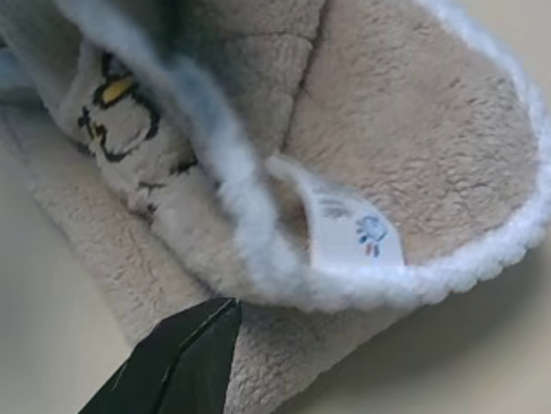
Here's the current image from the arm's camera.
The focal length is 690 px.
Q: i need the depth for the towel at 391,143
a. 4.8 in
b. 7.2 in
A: b
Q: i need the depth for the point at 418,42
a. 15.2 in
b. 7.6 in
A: b
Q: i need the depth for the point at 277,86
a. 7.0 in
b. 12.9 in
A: a
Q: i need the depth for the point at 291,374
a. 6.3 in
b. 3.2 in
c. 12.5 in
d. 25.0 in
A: a
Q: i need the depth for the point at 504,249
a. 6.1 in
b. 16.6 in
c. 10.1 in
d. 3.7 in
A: a
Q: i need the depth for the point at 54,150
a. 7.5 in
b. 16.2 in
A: a
